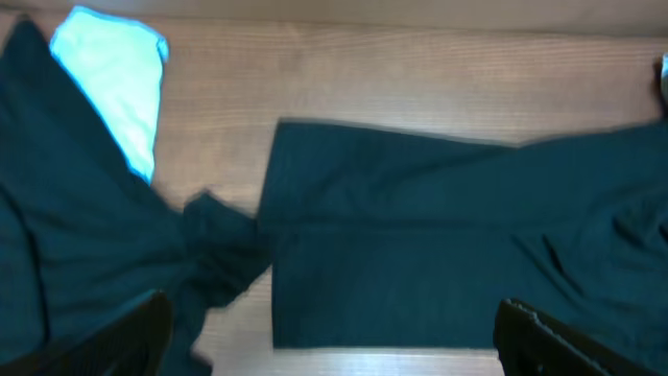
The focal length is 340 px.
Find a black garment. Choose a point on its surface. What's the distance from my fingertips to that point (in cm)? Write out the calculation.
Where the fingertips would meet: at (331, 308), depth ≈ 9.5 cm
Black garment: at (425, 228), depth ≈ 46.0 cm
Ahead = object depth − fingertip depth = 46.0 − 9.5 = 36.5 cm
Right of the fingertips ≈ 12.3 cm
Down from the fingertips ≈ 2.0 cm
Total distance = √(ahead² + right² + down²) = √(36.5² + 12.3² + 2.0²) = 38.6 cm
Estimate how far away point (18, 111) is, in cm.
43.9
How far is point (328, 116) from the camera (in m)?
0.493
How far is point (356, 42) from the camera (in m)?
0.515
